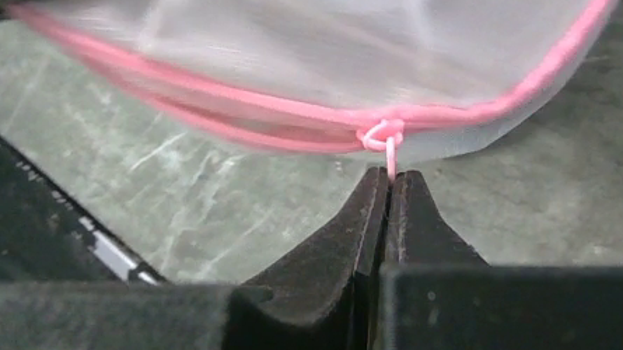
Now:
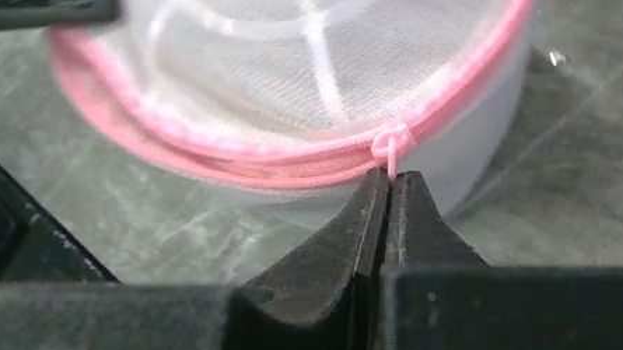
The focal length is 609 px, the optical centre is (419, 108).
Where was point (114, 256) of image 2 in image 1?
[83, 187]
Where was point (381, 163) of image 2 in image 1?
moved
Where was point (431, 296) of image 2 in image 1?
on the gripper
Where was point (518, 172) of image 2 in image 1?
hidden
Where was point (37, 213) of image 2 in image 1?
out of view
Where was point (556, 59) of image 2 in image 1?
out of view
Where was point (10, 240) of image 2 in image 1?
out of view
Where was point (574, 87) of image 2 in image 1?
out of view
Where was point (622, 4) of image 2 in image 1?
out of view
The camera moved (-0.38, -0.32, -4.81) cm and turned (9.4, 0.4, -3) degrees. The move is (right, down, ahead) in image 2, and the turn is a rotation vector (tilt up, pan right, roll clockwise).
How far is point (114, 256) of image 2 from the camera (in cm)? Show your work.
Same point in image 1: (83, 187)
Lens distortion: small
Corrected for the turn = (83, 187) rotated by (-9.4, -0.4, 3) degrees = (60, 273)
Parallax in x = 60 − 114 = -54 px
Pixels from centre = 60 − 419 = -359 px
Depth = (focal length × move right − pixels from centre × move ahead) ÷ parallax = (609 × (-0.38) − (-359) × (-4.81)) ÷ (-54) = (-231.42 − 1726.79) ÷ (-54) = -1958.21 ÷ (-54) = 36.3 cm
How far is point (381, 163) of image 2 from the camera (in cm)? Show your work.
Same point in image 1: it moved, so can't triangulate
Estimated depth ≈ 14.6 cm
